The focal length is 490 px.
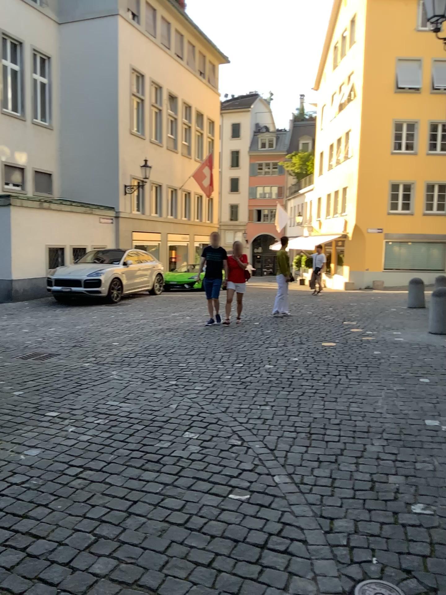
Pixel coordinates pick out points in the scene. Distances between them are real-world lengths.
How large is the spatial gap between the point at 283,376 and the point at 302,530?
107 inches

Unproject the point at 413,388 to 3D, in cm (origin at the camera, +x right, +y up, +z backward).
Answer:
(173, -88, -445)

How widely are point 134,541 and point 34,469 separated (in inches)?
38.5

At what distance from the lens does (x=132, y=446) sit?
10.5ft

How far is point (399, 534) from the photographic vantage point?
7.33 feet

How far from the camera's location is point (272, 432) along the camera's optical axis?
11.6 ft

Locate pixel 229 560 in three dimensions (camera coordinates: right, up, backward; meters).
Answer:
(0.03, -1.12, -2.06)

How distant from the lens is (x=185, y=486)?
8.80 ft

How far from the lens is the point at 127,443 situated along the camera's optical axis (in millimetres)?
3254

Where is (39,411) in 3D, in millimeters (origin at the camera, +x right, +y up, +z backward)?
(-1439, -949, -3885)

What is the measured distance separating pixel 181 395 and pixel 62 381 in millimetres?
1251

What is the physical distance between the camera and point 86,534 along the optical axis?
2.19 metres

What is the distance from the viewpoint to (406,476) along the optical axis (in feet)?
9.15

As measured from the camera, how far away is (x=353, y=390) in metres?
4.45

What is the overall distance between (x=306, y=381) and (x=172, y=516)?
266 cm

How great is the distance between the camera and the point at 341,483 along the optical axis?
2736 millimetres
